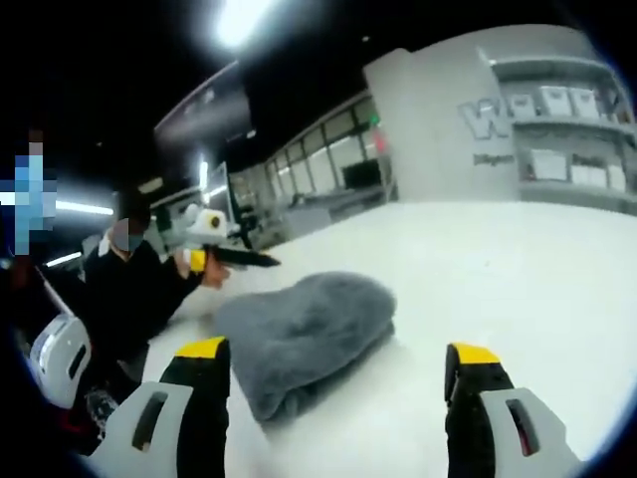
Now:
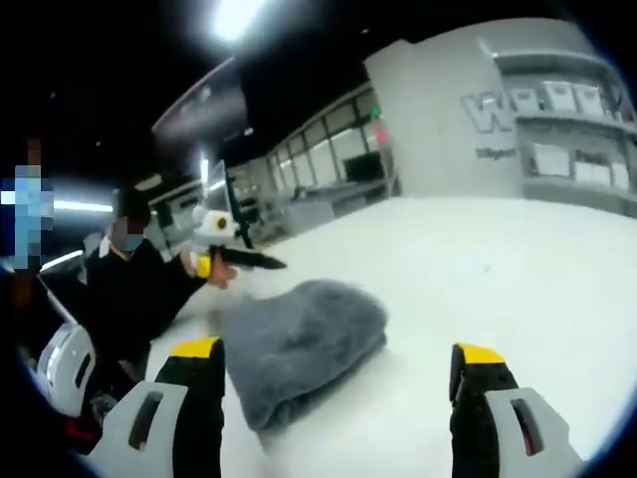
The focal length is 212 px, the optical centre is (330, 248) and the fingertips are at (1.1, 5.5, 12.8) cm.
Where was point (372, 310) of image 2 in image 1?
[379, 296]
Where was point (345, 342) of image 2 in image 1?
[353, 327]
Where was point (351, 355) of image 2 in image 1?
[360, 341]
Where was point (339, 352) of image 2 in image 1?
[347, 338]
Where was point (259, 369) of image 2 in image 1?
[264, 356]
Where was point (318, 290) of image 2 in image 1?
[322, 280]
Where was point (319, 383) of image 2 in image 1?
[328, 371]
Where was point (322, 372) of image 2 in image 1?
[330, 360]
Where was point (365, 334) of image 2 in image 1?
[373, 321]
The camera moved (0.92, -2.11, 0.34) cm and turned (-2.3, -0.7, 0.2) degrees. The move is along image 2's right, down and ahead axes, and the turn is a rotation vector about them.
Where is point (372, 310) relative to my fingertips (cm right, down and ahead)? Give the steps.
In image 1: (379, 296)
Lens distortion: small
With the camera's turn undone = (379, 296) rotated by (2.3, 0.7, -0.2) degrees = (381, 287)
Shift in y = 287 - 310 = -23 px
Pixels from centre = 287 - 248 = 39 px
Depth = (focal length × move down - pixels from centre × move ahead) / shift = (212 × (-2.11) - 39 × 0.34) / (-23) = (-447.32 - 13.26) / (-23) = -460.58 / (-23) = 20.0 cm
Right of the camera ≈ 4.1 cm
Down from the camera ≈ 6.1 cm
From the fingertips = (right, down, depth) - fingertips = (4.1, 6.1, 20.0) - (1.1, 5.5, 12.8) = (3.0, 0.6, 7.2) cm
If I closed now, would that point be between the fingertips? no
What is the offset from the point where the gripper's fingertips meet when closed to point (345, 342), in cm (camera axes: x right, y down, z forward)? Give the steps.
In image 1: (353, 327)
Lens distortion: small
With the camera's turn undone = (353, 327) rotated by (2.3, 0.7, -0.2) degrees = (356, 317)
Shift in y = 317 - 342 = -25 px
Pixels from centre = 317 - 248 = 69 px
Depth = (focal length × move down - pixels from centre × move ahead) / shift = (212 × (-2.11) - 69 × 0.34) / (-25) = (-447.32 - 23.46) / (-25) = -470.78 / (-25) = 18.8 cm
Right of the camera ≈ 1.4 cm
Down from the camera ≈ 8.9 cm
From the fingertips = (right, down, depth) - fingertips = (1.4, 8.9, 18.8) - (1.1, 5.5, 12.8) = (0.3, 3.4, 6.0) cm
If I closed now, would that point be between the fingertips? no
